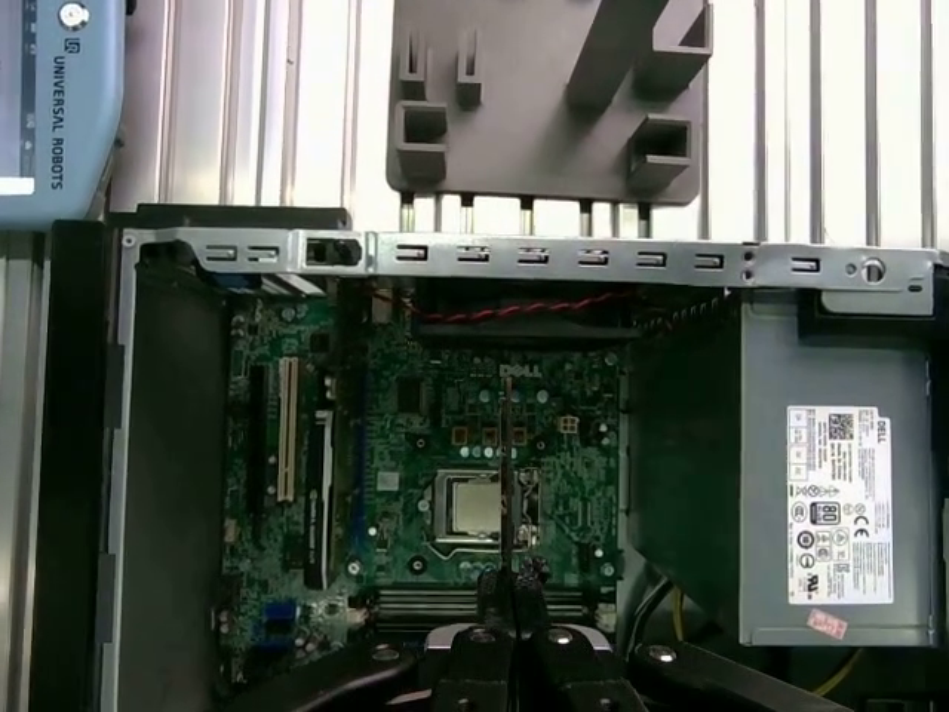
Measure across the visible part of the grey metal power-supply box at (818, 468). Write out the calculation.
True span ~ 15.3 cm
Opposite edges: (633, 468), (933, 468)
Span in the image = 933 - 633 = 300 px
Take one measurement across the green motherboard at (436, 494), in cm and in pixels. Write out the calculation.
True span ~ 24.4 cm
Opposite edges: (226, 487), (617, 501)
Span in the image = sqrt((617 - 226)**2 + (501 - 487)**2) = 391 px
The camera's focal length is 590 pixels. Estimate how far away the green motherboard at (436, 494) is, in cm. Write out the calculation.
Distance from the camera = focal length * true span / span in the image = 590 * 24.4 / 391 = 36.8 cm
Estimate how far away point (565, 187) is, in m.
0.386
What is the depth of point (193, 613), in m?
0.315
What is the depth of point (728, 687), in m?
0.096
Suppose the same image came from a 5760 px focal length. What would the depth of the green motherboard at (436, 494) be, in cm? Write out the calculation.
Distance from the camera = focal length * true span / span in the image = 5760 * 24.4 / 391 = 359.4 cm
